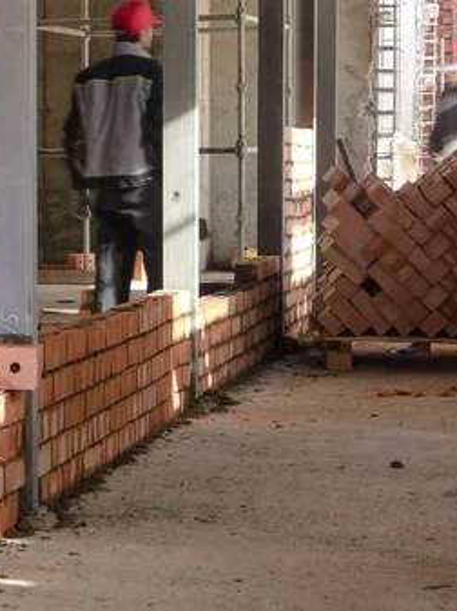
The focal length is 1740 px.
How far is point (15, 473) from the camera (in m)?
6.531
